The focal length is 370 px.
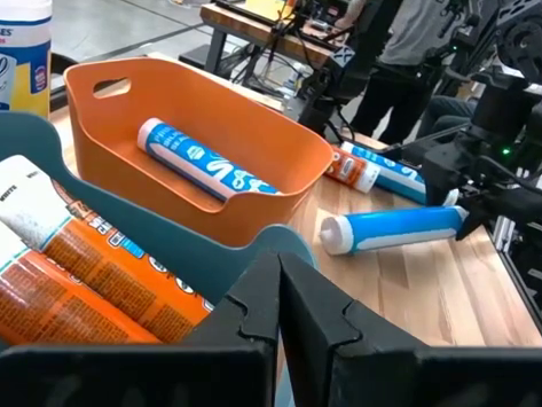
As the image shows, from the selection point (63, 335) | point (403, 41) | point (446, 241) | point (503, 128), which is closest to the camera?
point (63, 335)

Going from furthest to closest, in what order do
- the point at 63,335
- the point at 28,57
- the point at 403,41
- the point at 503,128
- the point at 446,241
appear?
the point at 403,41 → the point at 446,241 → the point at 503,128 → the point at 28,57 → the point at 63,335

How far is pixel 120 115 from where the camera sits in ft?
1.57

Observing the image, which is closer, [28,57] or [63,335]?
[63,335]

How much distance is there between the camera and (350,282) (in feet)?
1.53

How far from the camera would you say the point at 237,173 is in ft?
1.53

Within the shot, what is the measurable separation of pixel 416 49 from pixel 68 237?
5.797ft

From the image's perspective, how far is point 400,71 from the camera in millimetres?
1787

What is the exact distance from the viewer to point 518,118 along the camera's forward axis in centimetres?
45.1

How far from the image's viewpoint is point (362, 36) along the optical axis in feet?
1.97

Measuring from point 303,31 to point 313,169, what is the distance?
5.529 ft

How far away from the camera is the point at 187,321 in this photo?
0.24 m

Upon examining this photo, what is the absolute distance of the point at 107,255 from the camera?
0.773 ft

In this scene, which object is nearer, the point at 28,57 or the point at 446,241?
the point at 28,57

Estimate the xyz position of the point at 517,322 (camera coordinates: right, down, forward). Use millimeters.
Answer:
(338, 164, 524)

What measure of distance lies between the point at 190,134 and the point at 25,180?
12.29 inches

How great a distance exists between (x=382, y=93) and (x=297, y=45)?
0.47 meters

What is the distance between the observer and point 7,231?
20.1 cm

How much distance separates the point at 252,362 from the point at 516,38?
0.53 m

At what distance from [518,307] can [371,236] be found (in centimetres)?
26.8

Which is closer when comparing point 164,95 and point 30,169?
point 30,169

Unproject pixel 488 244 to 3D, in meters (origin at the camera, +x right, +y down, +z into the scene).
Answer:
(0.394, 0.075, 0.692)

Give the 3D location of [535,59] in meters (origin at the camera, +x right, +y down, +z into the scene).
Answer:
(0.296, -0.162, 0.431)
